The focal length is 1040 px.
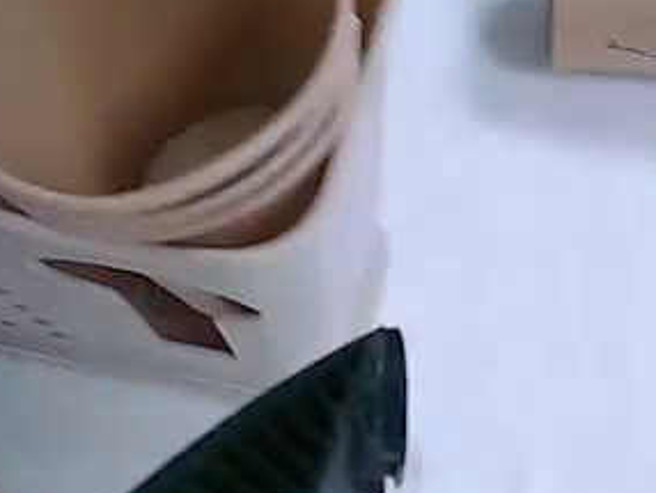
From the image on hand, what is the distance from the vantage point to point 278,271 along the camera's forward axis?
0.21 m

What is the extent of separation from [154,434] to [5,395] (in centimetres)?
4.9

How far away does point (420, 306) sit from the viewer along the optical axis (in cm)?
34.1

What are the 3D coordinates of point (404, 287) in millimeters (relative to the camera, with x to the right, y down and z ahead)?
(25, 14, 343)

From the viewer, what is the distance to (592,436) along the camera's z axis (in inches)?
12.77

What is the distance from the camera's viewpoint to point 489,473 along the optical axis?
323 millimetres

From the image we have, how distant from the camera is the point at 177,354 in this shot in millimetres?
311

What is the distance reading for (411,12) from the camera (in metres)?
0.38

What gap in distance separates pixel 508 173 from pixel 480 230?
0.076 ft

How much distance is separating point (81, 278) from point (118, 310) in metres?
0.03

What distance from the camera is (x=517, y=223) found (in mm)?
348

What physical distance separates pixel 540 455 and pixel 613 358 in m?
0.04

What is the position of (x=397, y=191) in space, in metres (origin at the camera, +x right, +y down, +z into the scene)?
(0.024, -0.019, 0.355)

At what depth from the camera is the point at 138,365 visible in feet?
1.09

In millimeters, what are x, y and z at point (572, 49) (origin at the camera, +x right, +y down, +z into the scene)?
(81, -66, 339)

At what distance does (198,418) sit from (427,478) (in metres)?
0.07

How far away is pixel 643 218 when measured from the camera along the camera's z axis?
34.5cm
